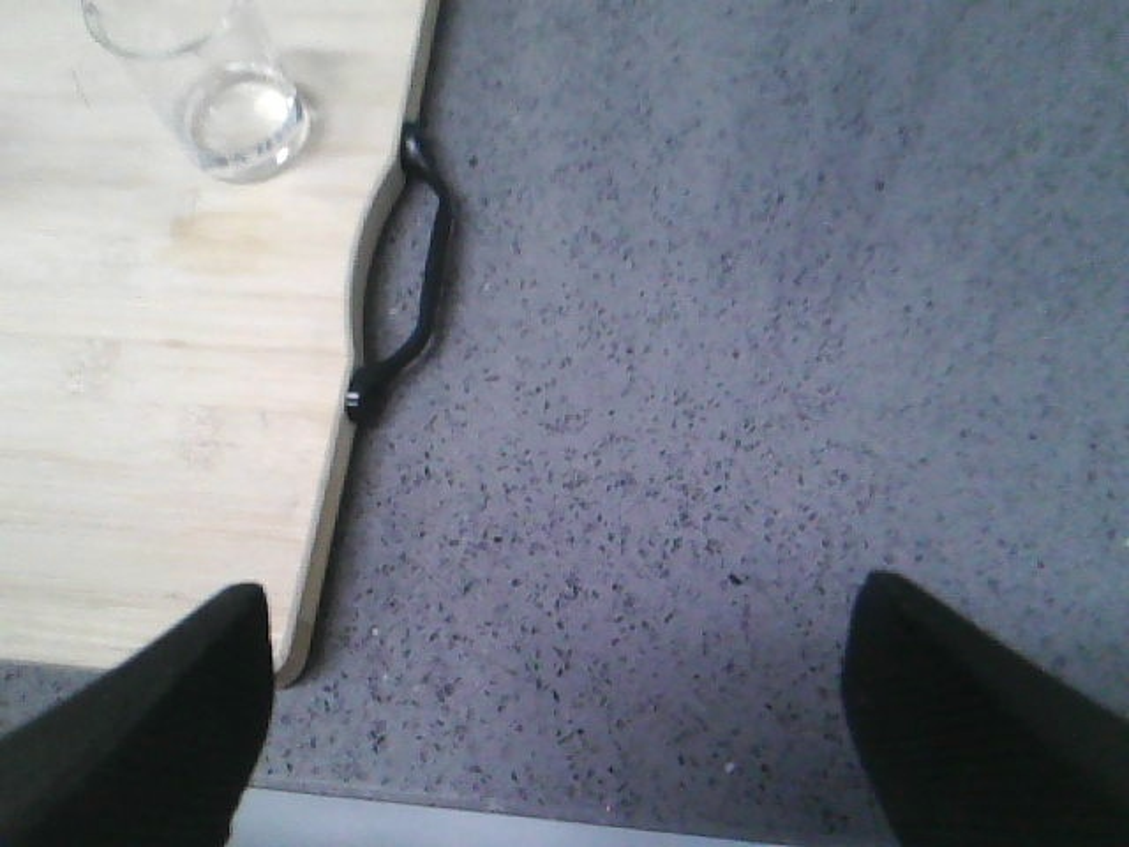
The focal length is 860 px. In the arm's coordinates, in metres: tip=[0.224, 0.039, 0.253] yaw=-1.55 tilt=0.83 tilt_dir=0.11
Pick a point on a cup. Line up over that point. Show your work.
Cup: pixel (201, 60)
Spot straight below the gripper: (626, 742)
Error right in the picture ~ -0.113 m
Error up in the picture ~ 0.188 m
Picture right, in the arm's axes = (cos(yaw), sin(yaw)) = (cos(-1.55), sin(-1.55)) = (0.021, -1.000)
Picture up, in the arm's axes = (-sin(yaw), cos(yaw)) = (1.000, 0.021)
Move = error right * picture right + error up * picture up = -0.113 * (0.021, -1.000) + 0.188 * (1.000, 0.021) = (0.186, 0.117) m
Target = tip + move = (0.224, 0.039) + (0.186, 0.117) = (0.410, 0.156) m
Distance to move = sqrt(0.186**2 + 0.117**2) = 0.220 m
Already lined up (within 0.02 m)? 0.220 >= 0.02, so no
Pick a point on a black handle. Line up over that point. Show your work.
Black handle: pixel (371, 383)
Spot straight below the gripper: (626, 742)
Error right in the picture ~ -0.074 m
Error up in the picture ~ 0.108 m
Picture right, in the arm's axes = (cos(yaw), sin(yaw)) = (cos(-1.55), sin(-1.55)) = (0.021, -1.000)
Picture up, in the arm's axes = (-sin(yaw), cos(yaw)) = (1.000, 0.021)
Move = error right * picture right + error up * picture up = -0.074 * (0.021, -1.000) + 0.108 * (1.000, 0.021) = (0.106, 0.076) m
Target = tip + move = (0.224, 0.039) + (0.106, 0.076) = (0.330, 0.115) m
Distance to move = sqrt(0.106**2 + 0.076**2) = 0.130 m
Already lined up (within 0.02 m)? 0.130 >= 0.02, so no
